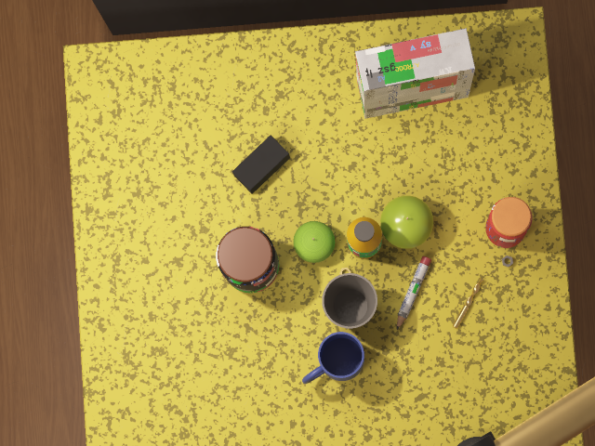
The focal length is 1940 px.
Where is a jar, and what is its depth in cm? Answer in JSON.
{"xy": [247, 259], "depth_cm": 290.5}
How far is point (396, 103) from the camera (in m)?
3.004
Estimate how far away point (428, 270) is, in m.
3.041
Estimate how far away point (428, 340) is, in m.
3.027
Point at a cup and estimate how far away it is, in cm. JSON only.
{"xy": [350, 300], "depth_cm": 303.6}
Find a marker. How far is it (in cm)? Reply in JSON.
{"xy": [413, 290], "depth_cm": 302.2}
